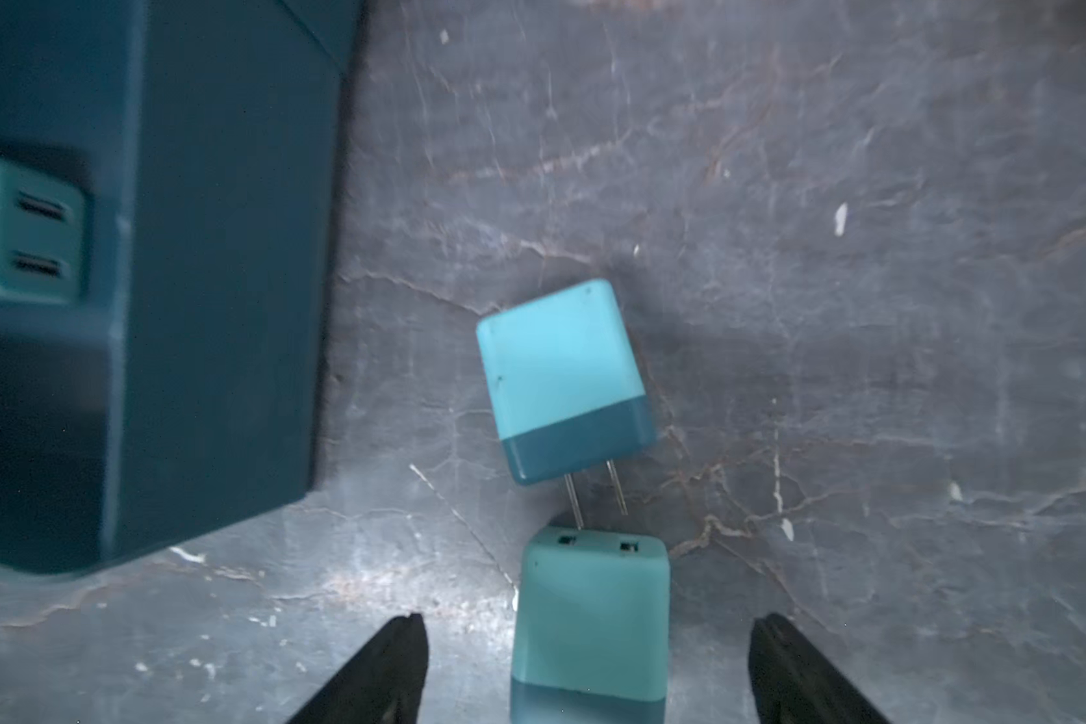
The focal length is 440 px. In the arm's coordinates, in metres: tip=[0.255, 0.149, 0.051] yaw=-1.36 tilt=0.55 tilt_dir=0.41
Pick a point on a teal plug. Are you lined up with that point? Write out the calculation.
Teal plug: pixel (589, 686)
Where the gripper would land: (597, 603)
Gap right in the picture ≈ -0.002 m
Gap up in the picture ≈ -0.019 m
Picture right, in the arm's axes = (cos(yaw), sin(yaw)) = (cos(-1.36), sin(-1.36)) = (0.209, -0.978)
Picture up, in the arm's axes = (-sin(yaw), cos(yaw)) = (0.978, 0.209)
Move = gap right × picture right + gap up × picture up = -0.002 × (0.209, -0.978) + (-0.019) × (0.978, 0.209) = (-0.019, -0.002) m
Goal = tip + move = (0.255, 0.149) + (-0.019, -0.002) = (0.236, 0.147) m
Distance to move = √((-0.019)² + (-0.002)²) = 0.019 m
Lined up (within 0.02 m)? 0.019 < 0.02, so yes
